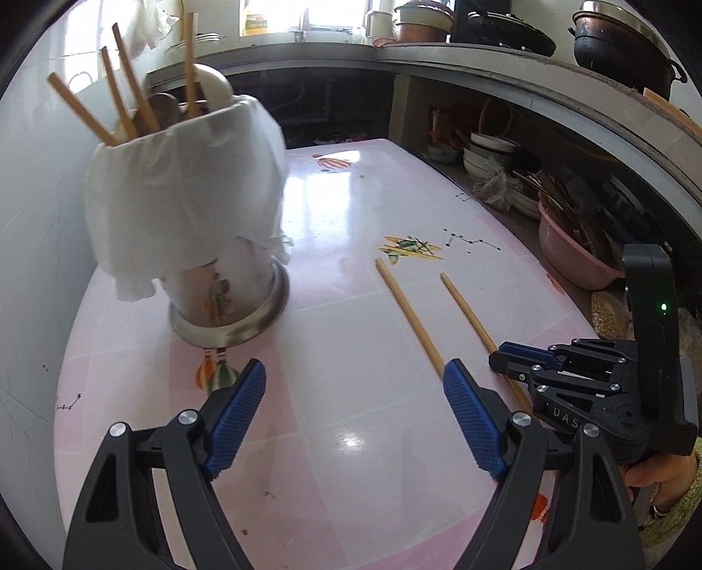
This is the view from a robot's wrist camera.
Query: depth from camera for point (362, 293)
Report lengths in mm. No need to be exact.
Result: It's about 244 millimeters away.
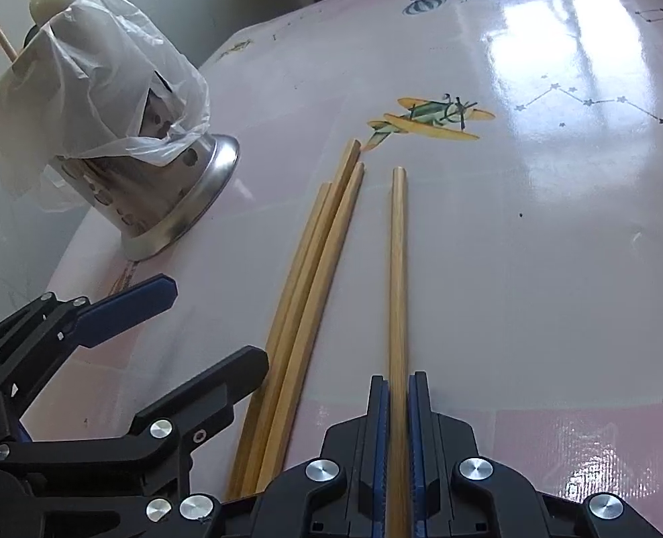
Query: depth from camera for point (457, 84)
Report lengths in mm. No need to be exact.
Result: It's about 212 millimeters away.
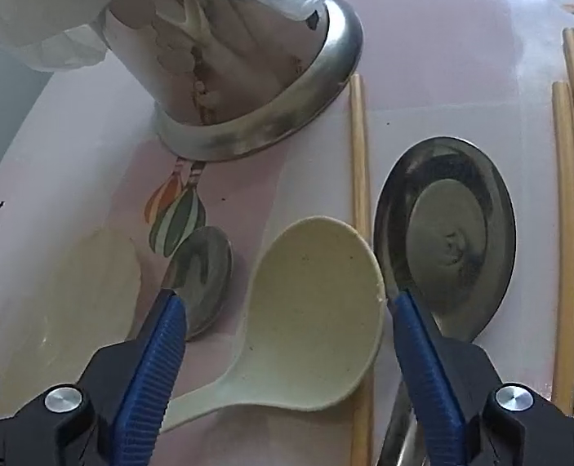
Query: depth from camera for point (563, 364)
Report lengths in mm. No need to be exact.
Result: It's about 136 millimeters away.
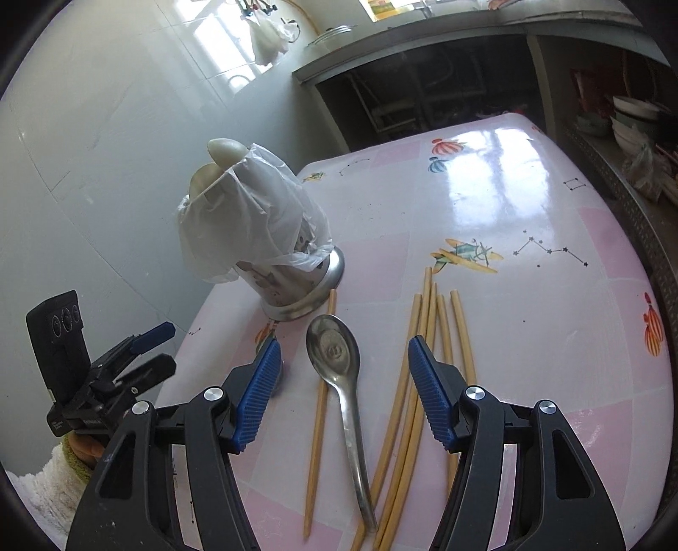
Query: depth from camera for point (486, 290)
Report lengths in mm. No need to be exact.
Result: It's about 197 millimeters away.
